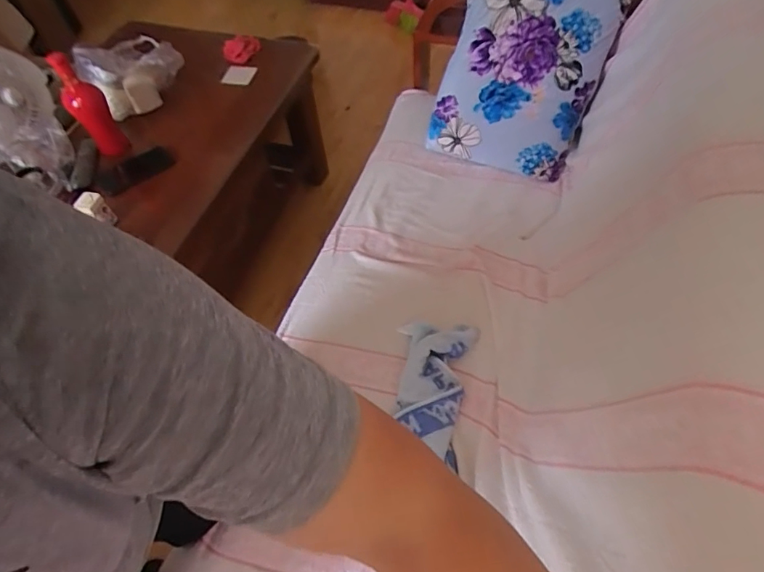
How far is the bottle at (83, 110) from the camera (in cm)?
107.4
